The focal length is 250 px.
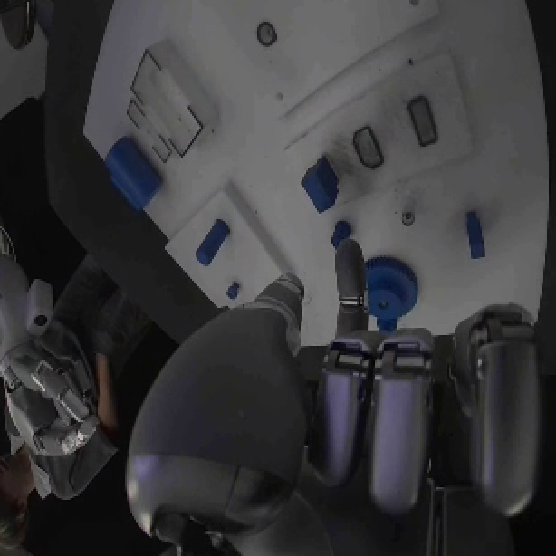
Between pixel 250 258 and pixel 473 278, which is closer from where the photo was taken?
pixel 473 278

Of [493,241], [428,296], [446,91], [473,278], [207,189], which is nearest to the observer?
[446,91]

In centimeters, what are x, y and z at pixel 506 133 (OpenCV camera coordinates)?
(13.1, -7.4, 9.9)

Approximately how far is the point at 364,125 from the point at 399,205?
0.056 meters

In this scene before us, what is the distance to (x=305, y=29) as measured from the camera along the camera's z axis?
0.115 m

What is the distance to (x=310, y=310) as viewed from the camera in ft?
0.945

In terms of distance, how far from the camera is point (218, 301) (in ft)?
1.112

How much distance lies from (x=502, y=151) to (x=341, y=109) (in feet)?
0.339

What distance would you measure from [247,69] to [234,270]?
0.563ft

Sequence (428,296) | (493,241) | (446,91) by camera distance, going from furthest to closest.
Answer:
1. (428,296)
2. (493,241)
3. (446,91)

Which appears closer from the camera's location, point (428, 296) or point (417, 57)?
point (417, 57)

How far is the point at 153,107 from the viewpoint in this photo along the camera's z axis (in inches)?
6.95

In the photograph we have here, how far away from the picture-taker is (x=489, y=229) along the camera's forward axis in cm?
13.7

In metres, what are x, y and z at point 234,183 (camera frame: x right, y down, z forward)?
(-0.040, -0.068, 0.219)

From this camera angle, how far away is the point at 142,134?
0.219 meters

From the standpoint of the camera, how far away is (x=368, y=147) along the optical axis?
143 mm

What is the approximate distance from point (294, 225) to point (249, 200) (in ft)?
0.149

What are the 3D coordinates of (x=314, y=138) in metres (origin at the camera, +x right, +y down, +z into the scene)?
(0.023, -0.075, 0.156)

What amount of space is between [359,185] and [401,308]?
0.101 m

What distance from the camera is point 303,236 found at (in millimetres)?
225

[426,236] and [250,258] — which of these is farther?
[250,258]

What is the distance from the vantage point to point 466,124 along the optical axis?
10.5 cm
